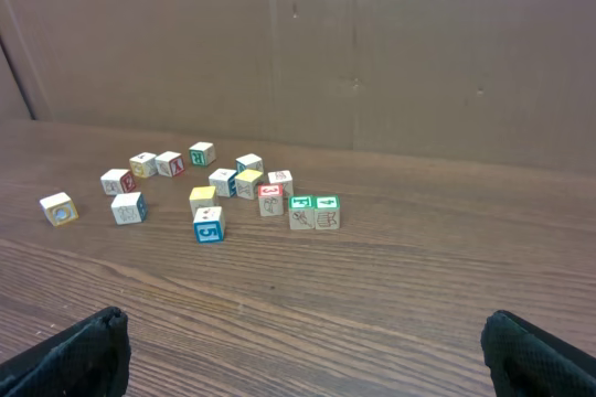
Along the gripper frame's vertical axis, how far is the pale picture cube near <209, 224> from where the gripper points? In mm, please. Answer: Down 128 millimeters.
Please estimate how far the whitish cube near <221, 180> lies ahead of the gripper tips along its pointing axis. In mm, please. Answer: 390 millimeters.
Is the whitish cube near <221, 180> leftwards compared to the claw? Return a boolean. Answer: True
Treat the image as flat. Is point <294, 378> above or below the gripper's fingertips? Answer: Below.
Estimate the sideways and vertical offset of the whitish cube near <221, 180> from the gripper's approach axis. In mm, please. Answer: Left 133 millimeters, down 114 millimeters.
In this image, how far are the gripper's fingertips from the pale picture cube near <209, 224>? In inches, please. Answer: 13.3 inches.
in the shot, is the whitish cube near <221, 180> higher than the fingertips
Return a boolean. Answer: True.
